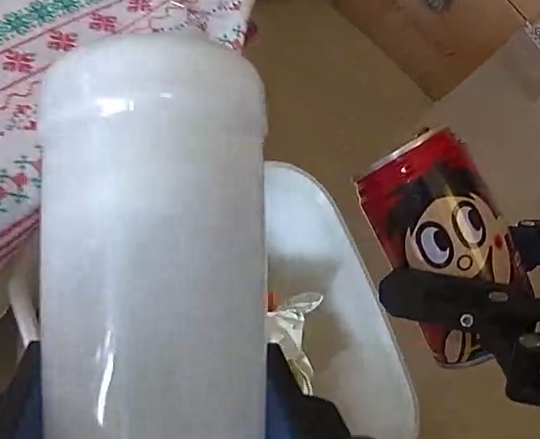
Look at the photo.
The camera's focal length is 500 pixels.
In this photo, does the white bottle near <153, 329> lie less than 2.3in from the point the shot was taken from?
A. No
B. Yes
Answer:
A
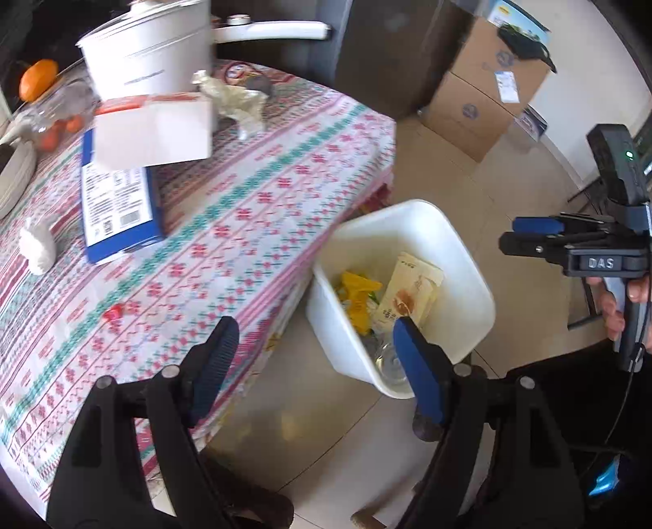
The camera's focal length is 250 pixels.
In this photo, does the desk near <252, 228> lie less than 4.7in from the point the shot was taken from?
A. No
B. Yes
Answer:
A
